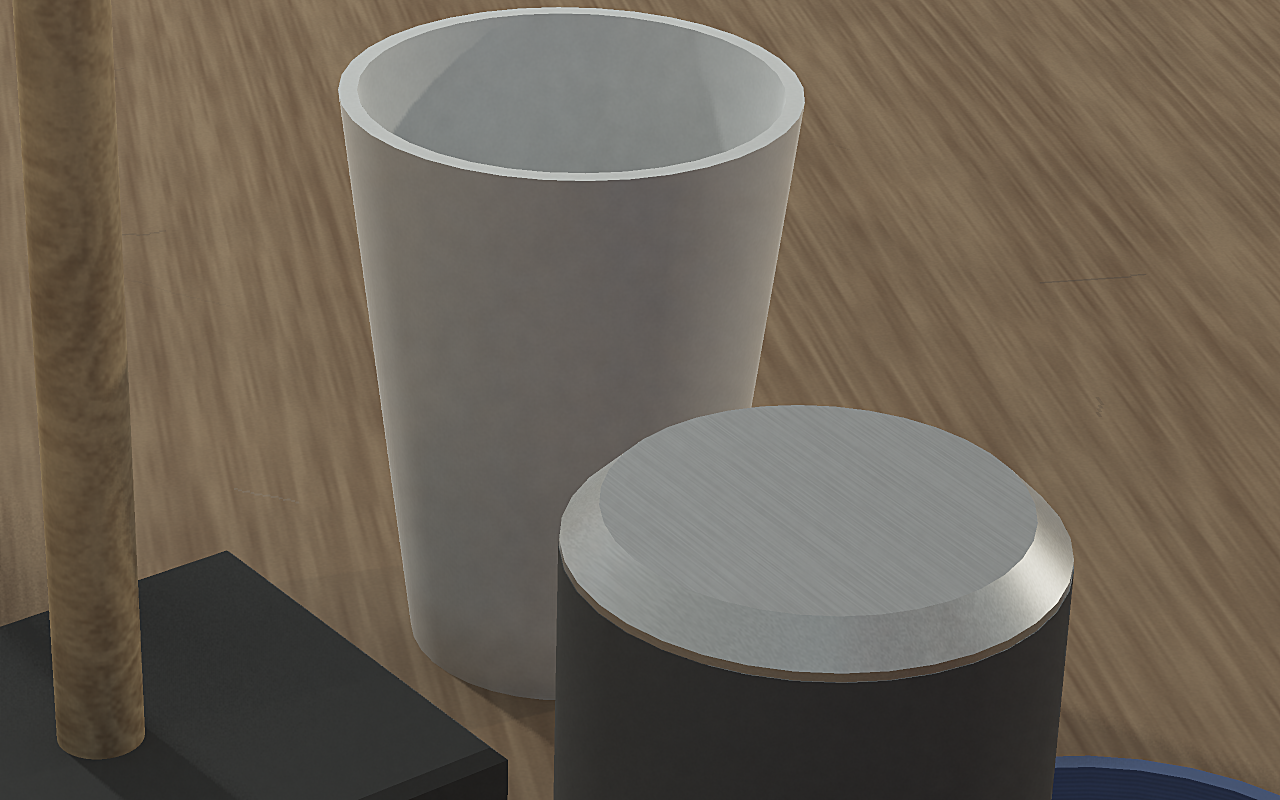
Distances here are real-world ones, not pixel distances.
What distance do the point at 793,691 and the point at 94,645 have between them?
0.206m

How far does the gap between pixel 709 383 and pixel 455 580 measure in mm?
55

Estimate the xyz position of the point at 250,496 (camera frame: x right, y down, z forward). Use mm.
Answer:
(-72, 18, 624)

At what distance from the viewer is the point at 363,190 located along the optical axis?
0.534 m

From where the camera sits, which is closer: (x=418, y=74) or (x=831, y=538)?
(x=831, y=538)

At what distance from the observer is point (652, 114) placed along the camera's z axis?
1.891ft

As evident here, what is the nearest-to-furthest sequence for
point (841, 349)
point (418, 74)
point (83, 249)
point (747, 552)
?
point (747, 552), point (83, 249), point (418, 74), point (841, 349)

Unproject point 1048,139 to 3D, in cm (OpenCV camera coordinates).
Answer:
(9.5, -6.1, 78.9)

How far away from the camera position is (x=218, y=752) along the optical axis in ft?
1.706

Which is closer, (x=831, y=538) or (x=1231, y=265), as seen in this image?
(x=831, y=538)

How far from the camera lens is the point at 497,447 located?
538 mm

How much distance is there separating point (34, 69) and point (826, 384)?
0.241 meters

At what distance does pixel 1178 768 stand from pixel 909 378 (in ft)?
0.635

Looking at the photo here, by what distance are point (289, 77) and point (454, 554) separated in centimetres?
28.1

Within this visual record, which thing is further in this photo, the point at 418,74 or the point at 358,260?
the point at 358,260

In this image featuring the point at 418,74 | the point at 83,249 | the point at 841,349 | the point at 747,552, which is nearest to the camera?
the point at 747,552

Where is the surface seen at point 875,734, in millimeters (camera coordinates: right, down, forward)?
(23, 33, 329)

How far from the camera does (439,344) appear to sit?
1.749ft

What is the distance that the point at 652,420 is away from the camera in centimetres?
53.7

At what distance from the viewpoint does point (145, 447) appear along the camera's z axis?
25.21 inches

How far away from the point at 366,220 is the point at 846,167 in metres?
0.252

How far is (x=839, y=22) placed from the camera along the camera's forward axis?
85.4cm

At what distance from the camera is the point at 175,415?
25.68 inches
